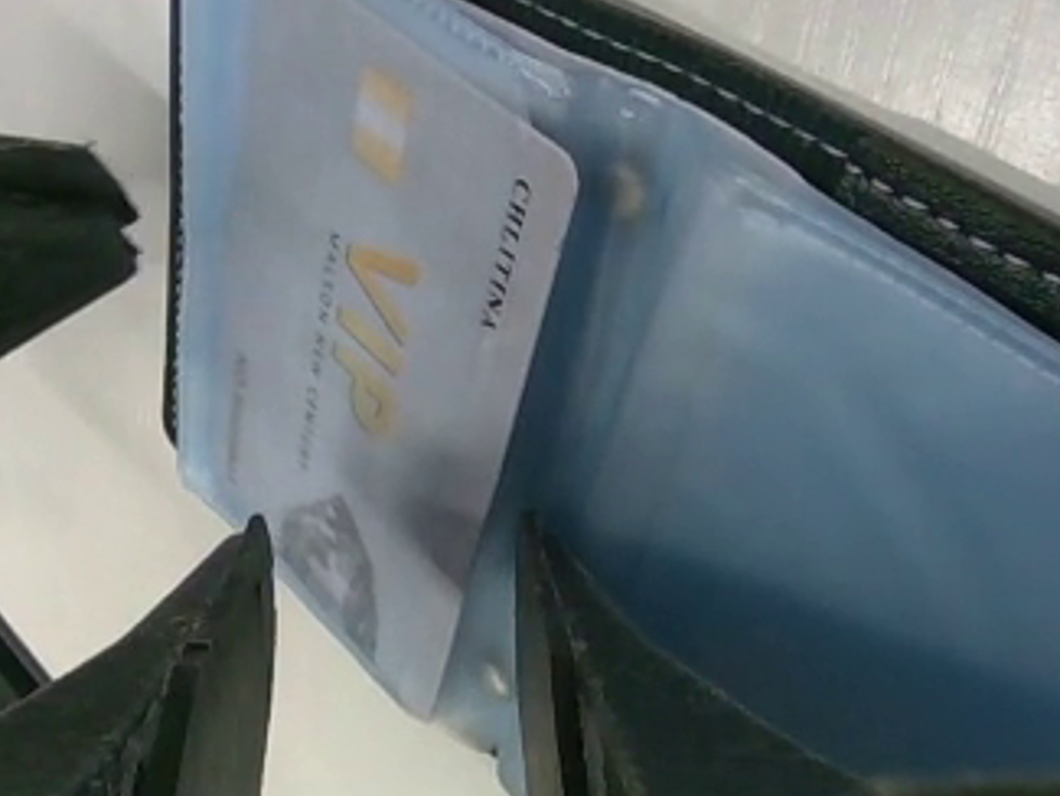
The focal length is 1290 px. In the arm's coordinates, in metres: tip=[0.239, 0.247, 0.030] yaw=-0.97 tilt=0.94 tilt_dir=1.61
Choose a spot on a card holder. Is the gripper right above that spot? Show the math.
Card holder: pixel (898, 487)
Spot straight below the gripper: (449, 539)
Offset right in the image ~ 0.054 m
Offset up in the image ~ 0.028 m
Image right, in the arm's axes = (cos(yaw), sin(yaw)) = (cos(-0.97), sin(-0.97)) = (0.565, -0.825)
Image up, in the arm's axes = (-sin(yaw), cos(yaw)) = (0.825, 0.565)
Move = offset right * image right + offset up * image up = 0.054 * (0.565, -0.825) + 0.028 * (0.825, 0.565) = (0.054, -0.029) m
Target = tip + move = (0.239, 0.247) + (0.054, -0.029) = (0.293, 0.218) m
Distance to move = sqrt(0.054**2 + (-0.029)**2) = 0.061 m
Lined up (within 0.02 m)? 0.061 >= 0.02, so no
